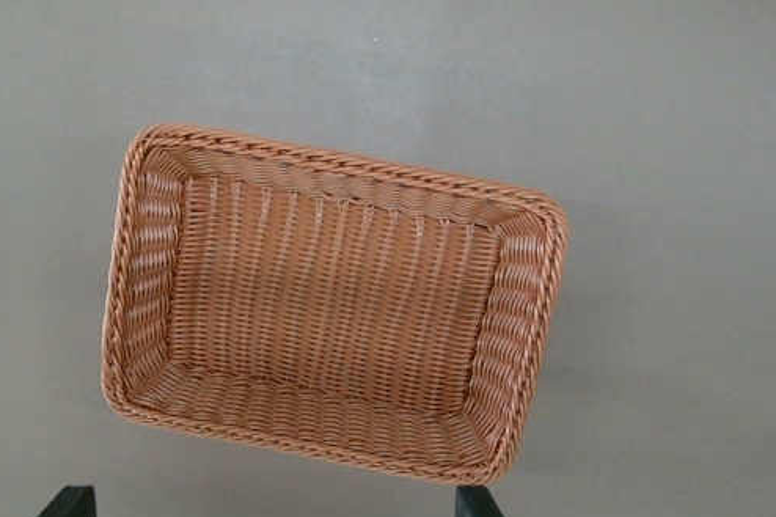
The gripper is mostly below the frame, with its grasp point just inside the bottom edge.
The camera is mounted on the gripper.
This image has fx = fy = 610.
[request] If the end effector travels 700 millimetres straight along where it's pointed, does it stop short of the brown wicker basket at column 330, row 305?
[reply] No
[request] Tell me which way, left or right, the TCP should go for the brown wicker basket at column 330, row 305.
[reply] Right
